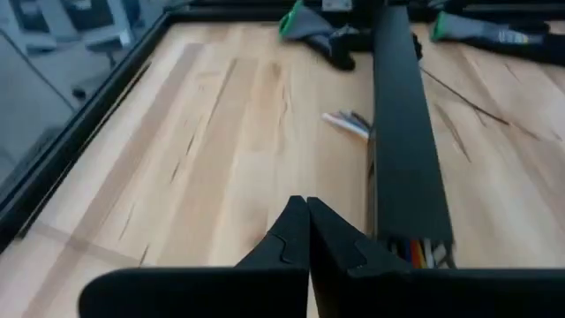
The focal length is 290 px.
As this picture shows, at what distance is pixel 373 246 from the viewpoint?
0.07 m

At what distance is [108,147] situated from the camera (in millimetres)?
328

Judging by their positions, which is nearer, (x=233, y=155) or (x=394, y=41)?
(x=233, y=155)

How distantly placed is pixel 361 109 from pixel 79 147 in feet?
1.10

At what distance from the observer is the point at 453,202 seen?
263 mm

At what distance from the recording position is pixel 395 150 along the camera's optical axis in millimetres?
238

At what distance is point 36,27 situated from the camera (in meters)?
1.23

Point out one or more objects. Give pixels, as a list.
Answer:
- cables (422, 253)

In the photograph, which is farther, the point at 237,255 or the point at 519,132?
the point at 519,132

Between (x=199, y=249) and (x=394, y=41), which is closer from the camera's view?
(x=199, y=249)

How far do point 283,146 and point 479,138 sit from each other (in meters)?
0.22

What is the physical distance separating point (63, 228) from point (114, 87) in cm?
21.3

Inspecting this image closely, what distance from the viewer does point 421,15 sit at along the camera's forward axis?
49.9 centimetres

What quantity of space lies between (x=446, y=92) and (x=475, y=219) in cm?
19.1

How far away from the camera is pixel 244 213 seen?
0.26m

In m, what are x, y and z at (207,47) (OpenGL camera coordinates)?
(-0.130, 0.191, -0.474)

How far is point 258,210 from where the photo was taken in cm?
26.5

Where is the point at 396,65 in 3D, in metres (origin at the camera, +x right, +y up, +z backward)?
(0.128, 0.110, -0.326)
